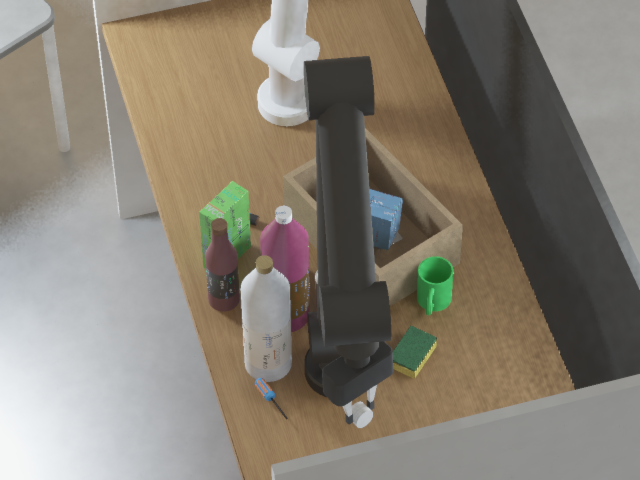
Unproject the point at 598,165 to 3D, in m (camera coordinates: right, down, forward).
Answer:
(0.658, -0.176, 5.445)

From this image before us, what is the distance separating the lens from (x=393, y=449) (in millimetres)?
3659

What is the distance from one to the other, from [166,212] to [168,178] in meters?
0.086

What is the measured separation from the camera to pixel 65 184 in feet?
17.777

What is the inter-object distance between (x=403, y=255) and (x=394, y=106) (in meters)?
0.486

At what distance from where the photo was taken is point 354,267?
3.580m

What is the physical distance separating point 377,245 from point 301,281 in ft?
0.810

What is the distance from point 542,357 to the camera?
4.307 meters

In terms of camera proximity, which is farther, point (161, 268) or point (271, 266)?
point (161, 268)

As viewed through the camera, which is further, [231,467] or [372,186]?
[231,467]

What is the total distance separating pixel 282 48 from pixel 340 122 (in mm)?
924

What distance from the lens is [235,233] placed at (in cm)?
438.1

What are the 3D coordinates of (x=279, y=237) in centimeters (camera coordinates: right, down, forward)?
(-7.3, -0.4, 414.4)

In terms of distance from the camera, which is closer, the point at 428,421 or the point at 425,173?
the point at 428,421

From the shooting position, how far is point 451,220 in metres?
4.353

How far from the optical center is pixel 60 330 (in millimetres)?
5163

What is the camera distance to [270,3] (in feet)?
15.948
